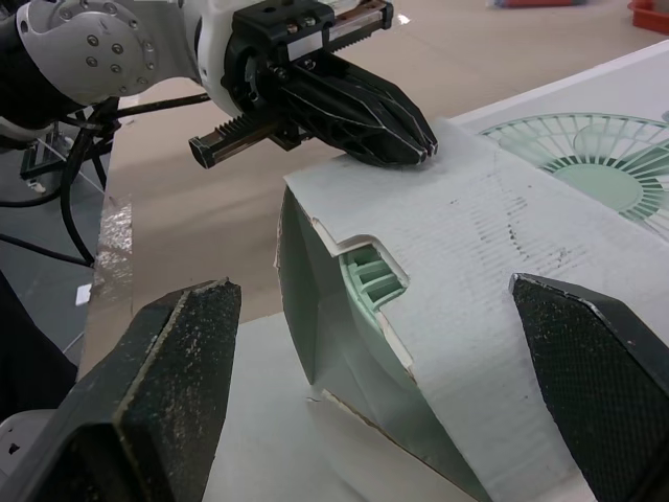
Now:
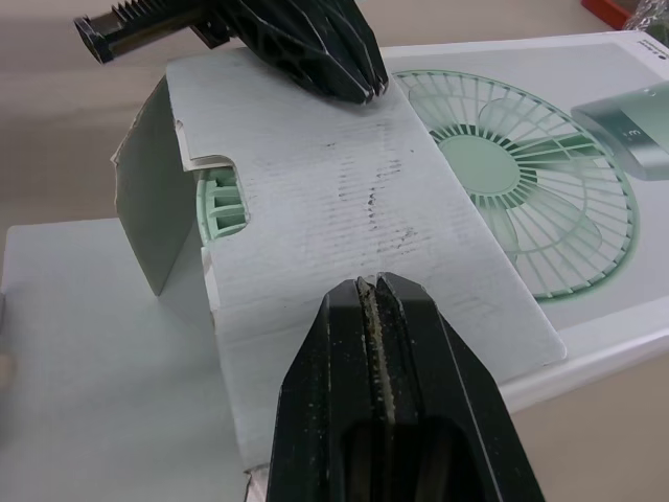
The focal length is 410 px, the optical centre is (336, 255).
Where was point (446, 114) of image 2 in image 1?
[543, 153]
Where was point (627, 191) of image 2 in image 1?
out of view
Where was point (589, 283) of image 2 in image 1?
out of view
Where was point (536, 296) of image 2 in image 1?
out of view
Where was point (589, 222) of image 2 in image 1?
out of view
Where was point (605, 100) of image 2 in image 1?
out of view
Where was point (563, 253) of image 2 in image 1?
out of view
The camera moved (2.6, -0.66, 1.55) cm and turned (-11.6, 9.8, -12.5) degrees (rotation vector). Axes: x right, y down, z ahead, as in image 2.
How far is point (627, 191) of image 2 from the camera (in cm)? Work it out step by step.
Same point in image 1: out of view, so can't triangulate
Estimated depth ≈ 13.8 cm
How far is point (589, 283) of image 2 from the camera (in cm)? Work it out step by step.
Same point in image 1: out of view, so can't triangulate
Estimated depth ≈ 11.3 cm
